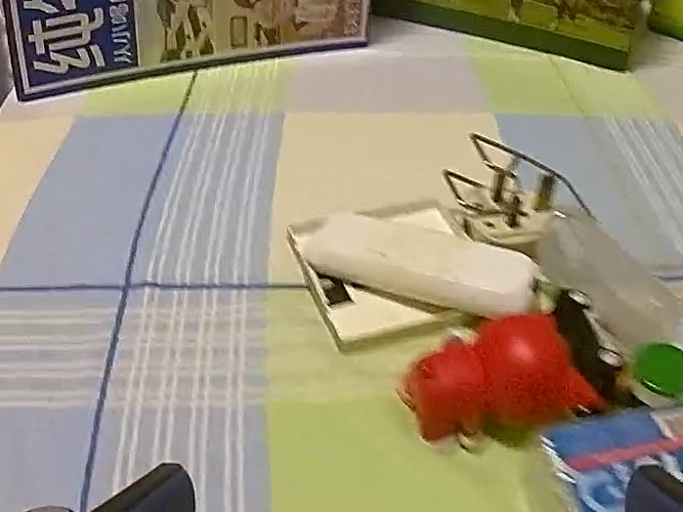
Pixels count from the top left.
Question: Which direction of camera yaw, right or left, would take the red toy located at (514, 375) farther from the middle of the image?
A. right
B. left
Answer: B

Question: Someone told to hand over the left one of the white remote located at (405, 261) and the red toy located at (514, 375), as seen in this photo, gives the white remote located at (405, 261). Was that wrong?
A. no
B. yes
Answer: A

